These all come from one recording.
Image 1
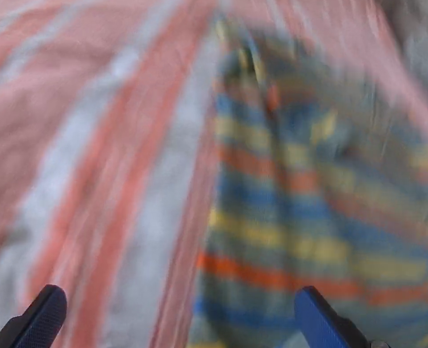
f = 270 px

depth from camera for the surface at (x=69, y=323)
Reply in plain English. It's about 11.3 cm away.
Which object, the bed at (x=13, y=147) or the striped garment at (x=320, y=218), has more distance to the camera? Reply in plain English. The striped garment is more distant.
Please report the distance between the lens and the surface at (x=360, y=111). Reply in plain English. Its depth is about 35.1 cm.
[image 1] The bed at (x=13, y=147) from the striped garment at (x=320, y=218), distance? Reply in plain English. Around 23.1 cm.
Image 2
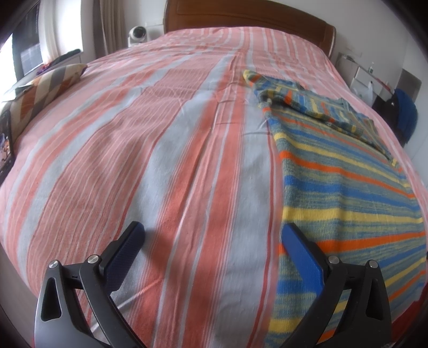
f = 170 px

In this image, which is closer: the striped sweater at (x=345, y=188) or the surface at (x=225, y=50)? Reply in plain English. It's the striped sweater at (x=345, y=188).
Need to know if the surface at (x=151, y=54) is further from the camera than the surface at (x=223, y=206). yes
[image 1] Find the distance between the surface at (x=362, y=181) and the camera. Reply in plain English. Approximately 25.0 cm.
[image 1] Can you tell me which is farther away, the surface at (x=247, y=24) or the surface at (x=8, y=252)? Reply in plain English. The surface at (x=247, y=24) lies farther out.
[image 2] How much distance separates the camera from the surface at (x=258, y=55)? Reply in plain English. Its depth is about 59.2 cm.
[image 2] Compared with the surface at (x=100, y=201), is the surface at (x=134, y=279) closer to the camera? yes
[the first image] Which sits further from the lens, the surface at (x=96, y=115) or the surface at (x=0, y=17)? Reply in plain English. That's the surface at (x=0, y=17).
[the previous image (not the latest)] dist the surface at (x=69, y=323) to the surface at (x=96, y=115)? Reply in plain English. Approximately 14.5 cm.
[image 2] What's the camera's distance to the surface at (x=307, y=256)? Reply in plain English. Around 6.7 cm.
